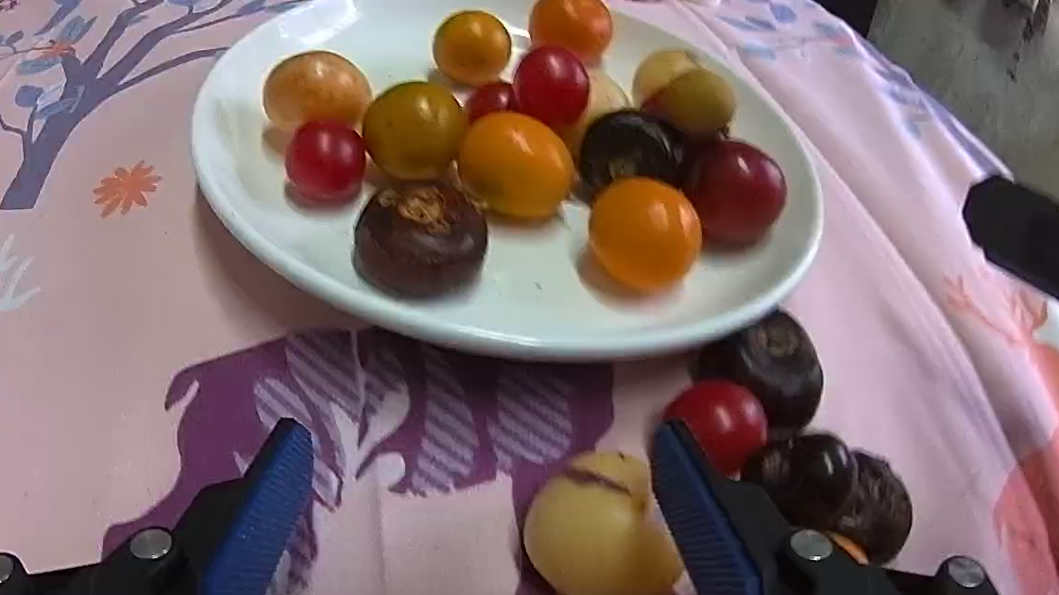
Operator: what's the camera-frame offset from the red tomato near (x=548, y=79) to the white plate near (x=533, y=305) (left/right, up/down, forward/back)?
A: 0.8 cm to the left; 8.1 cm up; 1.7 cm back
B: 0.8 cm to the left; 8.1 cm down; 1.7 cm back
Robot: B
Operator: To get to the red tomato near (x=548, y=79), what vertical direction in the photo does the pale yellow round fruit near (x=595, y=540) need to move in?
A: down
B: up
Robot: B
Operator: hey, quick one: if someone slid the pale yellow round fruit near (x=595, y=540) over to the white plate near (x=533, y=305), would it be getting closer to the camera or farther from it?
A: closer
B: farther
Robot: B
